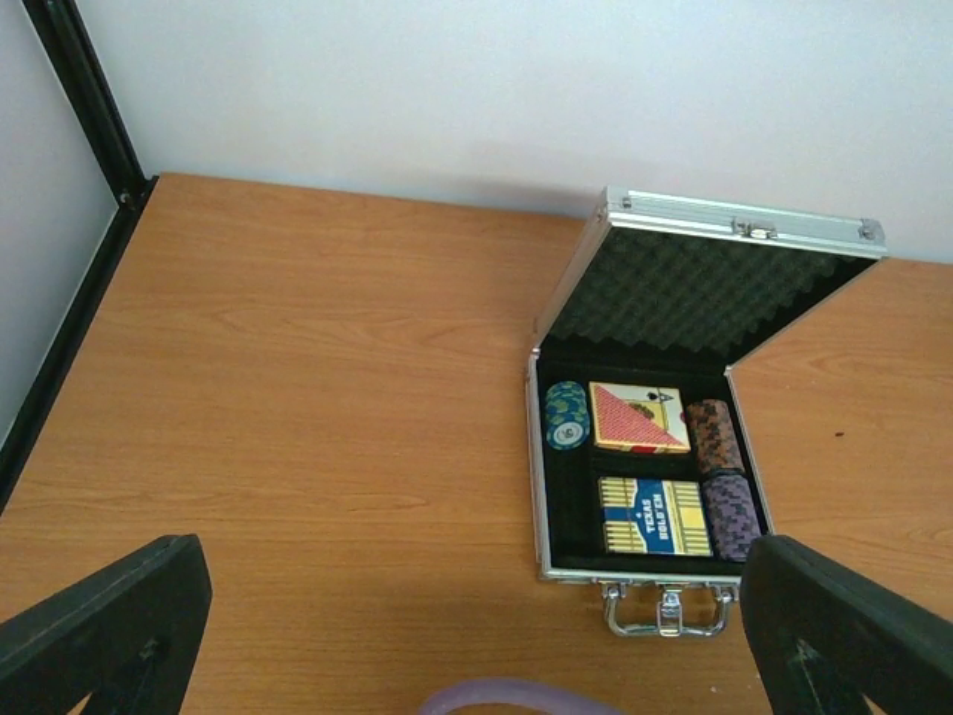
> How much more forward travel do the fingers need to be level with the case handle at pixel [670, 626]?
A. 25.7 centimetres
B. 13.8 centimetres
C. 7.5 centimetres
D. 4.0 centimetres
A
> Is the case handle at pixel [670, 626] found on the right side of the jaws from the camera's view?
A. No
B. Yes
B
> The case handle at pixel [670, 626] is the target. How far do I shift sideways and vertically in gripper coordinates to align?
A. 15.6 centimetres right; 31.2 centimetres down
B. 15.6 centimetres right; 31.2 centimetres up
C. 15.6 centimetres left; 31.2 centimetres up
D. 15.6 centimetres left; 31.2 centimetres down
A
